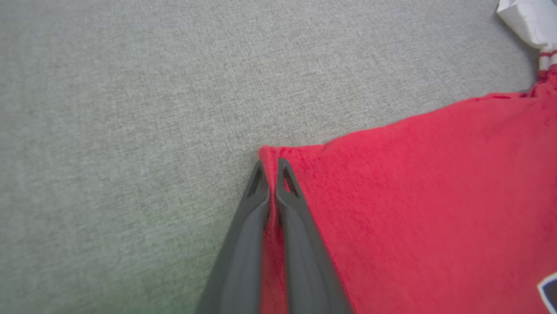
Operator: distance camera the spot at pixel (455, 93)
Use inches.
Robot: 5.4
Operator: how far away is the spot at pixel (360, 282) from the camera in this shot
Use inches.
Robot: 3.6
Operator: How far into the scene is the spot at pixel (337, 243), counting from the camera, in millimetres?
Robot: 96
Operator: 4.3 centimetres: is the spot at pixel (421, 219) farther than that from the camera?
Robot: Yep.
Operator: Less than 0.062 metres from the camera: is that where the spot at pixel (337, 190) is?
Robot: Nope.
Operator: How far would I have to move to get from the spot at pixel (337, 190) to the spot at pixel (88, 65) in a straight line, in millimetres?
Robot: 154
